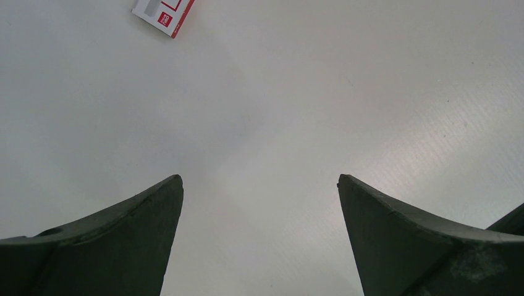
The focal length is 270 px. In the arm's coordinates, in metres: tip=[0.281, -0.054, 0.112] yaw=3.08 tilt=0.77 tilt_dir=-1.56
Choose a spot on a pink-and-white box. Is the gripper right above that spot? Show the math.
Pink-and-white box: pixel (164, 12)
Going straight down, the gripper lands at: (269, 156)
Error right in the picture: about -0.090 m
Error up in the picture: about 0.126 m
Picture right, in the arm's axes = (cos(yaw), sin(yaw)) = (cos(3.08), sin(3.08)) = (-0.998, 0.062)
Picture up, in the arm's axes = (-sin(yaw), cos(yaw)) = (-0.062, -0.998)
Move = error right * picture right + error up * picture up = -0.090 * (-0.998, 0.062) + 0.126 * (-0.062, -0.998) = (0.082, -0.131) m
Goal = tip + move = (0.281, -0.054) + (0.082, -0.131) = (0.363, -0.185) m
Distance to move = sqrt(0.082^2 + (-0.131)^2) = 0.155 m
Lined up (within 0.02 m)? 0.155 >= 0.02, so no
